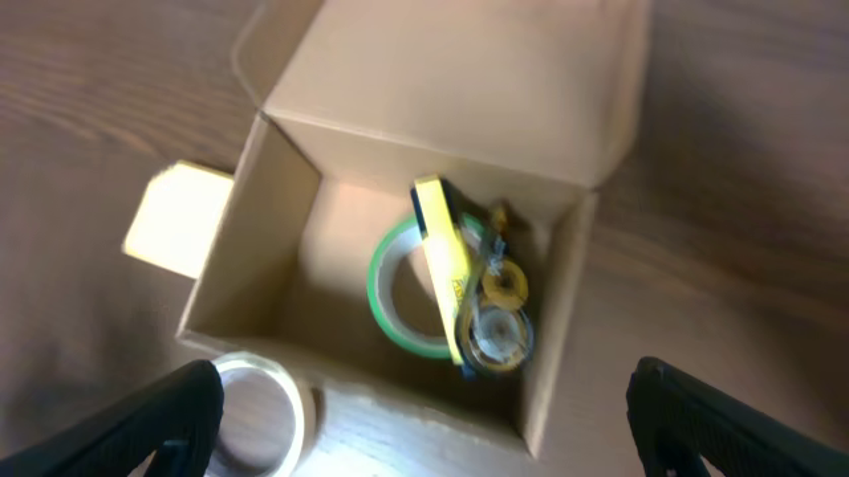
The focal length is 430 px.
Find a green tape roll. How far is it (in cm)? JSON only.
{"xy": [402, 240], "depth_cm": 28.9}
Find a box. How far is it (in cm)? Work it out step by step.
Pixel: (475, 92)
Endpoints: (249, 134), (589, 228)
Size in pixels = √((589 - 249)² + (228 - 134)²) = 353 px
True size ≈ 19.5 cm
Depth = focal length × true size / size in pixels = 430 × 19.5 / 353 = 23.8 cm
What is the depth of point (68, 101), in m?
0.39
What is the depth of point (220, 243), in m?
0.24
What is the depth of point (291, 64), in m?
0.26
